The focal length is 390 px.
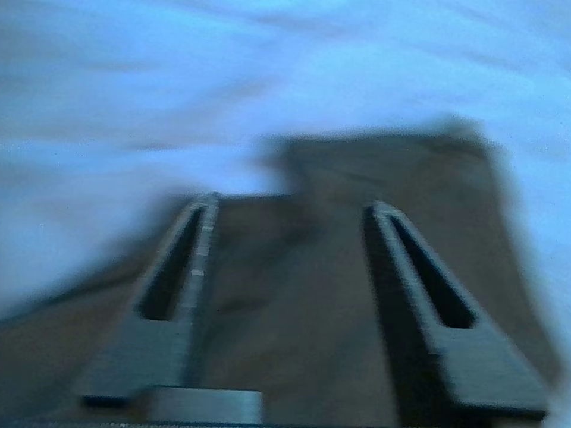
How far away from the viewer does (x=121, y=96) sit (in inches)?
11.41

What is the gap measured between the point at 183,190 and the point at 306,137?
12.4 centimetres

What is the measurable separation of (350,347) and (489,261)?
178mm

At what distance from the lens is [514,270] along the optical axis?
0.39m

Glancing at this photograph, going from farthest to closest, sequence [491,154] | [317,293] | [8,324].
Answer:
[491,154]
[317,293]
[8,324]

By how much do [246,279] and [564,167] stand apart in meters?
0.41

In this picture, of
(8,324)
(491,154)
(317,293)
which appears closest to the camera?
(8,324)

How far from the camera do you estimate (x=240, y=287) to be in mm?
287

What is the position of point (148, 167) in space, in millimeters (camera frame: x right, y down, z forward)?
(-102, -34, 284)

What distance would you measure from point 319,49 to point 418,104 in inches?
4.77

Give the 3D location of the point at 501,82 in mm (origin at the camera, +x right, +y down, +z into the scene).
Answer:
(258, -158, 480)

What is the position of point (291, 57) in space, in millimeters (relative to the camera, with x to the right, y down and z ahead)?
(5, -148, 367)

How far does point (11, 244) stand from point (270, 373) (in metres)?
0.20

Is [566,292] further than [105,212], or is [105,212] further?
[566,292]

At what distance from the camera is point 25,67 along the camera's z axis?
272mm

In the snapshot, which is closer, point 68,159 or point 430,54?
point 68,159

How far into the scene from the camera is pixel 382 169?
1.223 ft

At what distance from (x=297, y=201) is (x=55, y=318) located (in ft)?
0.64

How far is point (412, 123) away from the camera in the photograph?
40.8 cm

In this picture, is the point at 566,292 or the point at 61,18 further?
the point at 566,292

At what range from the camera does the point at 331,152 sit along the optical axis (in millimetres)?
355

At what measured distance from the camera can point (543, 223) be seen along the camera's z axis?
1.412ft

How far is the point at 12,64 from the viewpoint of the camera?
27.1 cm
